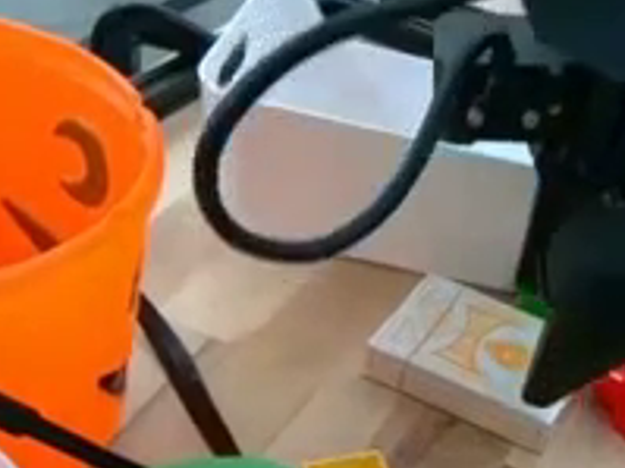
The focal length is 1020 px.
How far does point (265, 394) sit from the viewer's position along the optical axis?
0.46 m

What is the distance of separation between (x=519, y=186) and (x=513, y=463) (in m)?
0.14

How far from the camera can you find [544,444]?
0.44 meters

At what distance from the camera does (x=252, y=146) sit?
1.695ft

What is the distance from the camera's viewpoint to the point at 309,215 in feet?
1.75

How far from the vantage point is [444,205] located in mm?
505

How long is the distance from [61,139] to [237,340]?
0.400 ft

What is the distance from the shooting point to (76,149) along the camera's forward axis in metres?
0.41

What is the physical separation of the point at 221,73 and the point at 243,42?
0.134 ft

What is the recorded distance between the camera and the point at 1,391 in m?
0.32

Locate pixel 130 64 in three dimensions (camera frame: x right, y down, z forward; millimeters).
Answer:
(-103, -98, 658)

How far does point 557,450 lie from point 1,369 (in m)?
0.24

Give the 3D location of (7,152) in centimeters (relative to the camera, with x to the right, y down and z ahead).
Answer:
(-11.3, -2.9, 43.0)

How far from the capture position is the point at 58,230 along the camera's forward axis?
431 millimetres

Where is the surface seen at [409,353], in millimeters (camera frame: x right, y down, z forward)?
(44, 53, 458)

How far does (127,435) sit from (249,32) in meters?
0.24

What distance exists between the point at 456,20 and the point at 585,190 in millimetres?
75

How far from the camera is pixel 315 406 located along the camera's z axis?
1.487 ft
